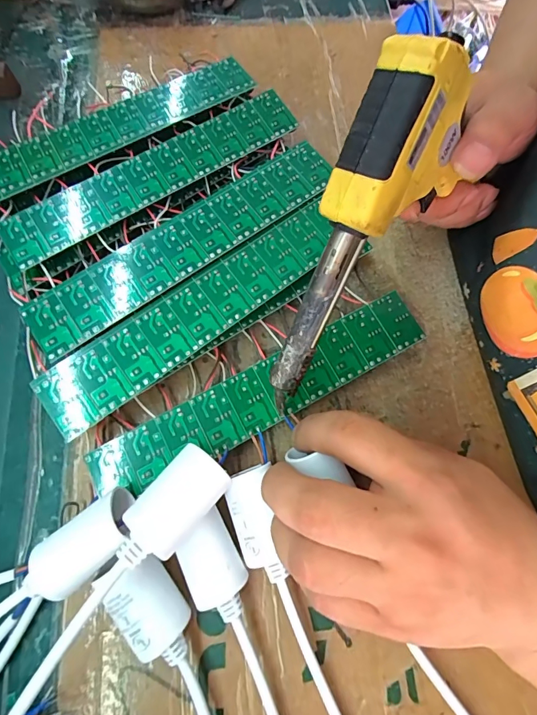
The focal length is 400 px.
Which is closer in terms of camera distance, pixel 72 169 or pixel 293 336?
pixel 293 336

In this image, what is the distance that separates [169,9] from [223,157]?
0.19 m

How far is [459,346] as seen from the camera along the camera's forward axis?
25.8cm

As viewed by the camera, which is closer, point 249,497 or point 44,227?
point 249,497

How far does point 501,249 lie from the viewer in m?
0.22

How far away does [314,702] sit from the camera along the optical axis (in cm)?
21.8

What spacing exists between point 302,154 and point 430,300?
131 mm

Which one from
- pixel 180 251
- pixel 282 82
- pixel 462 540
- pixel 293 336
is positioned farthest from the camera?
pixel 282 82

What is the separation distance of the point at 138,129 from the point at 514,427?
0.30 m

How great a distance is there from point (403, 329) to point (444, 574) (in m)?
0.13

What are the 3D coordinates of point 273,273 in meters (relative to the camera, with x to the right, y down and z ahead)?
(0.003, -0.052, 0.239)

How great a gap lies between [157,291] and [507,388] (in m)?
0.21

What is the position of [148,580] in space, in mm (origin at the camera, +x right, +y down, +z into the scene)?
(-55, 101, 202)

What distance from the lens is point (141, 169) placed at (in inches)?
9.87

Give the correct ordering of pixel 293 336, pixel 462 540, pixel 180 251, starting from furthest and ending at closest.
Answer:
1. pixel 180 251
2. pixel 293 336
3. pixel 462 540

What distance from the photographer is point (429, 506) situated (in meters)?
0.16

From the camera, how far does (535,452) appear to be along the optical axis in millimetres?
223

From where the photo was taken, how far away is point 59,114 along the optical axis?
0.30m

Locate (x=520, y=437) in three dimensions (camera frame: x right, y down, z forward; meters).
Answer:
(0.143, 0.044, 0.229)

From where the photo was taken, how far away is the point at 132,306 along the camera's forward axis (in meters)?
0.23

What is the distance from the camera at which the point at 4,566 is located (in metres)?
0.23

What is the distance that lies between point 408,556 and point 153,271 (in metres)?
0.19

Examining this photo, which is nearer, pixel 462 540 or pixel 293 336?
pixel 462 540
